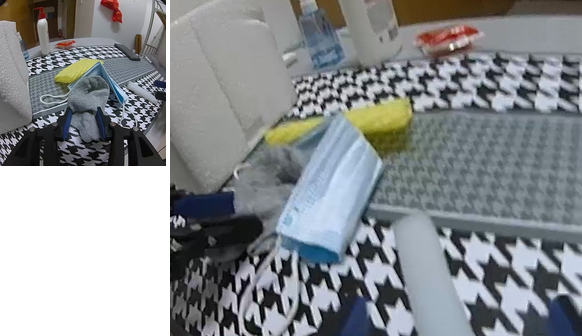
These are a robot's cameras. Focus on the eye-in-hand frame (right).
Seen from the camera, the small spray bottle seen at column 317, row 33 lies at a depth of 0.484 m.
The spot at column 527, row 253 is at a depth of 0.154 m.
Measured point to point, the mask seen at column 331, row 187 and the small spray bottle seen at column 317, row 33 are 0.352 m apart.
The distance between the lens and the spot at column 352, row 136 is 0.228 m.
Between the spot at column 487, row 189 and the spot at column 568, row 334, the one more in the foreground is the spot at column 568, row 334.
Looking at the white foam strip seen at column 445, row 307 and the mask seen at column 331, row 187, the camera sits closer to the white foam strip.
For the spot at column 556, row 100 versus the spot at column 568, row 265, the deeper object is the spot at column 556, row 100.
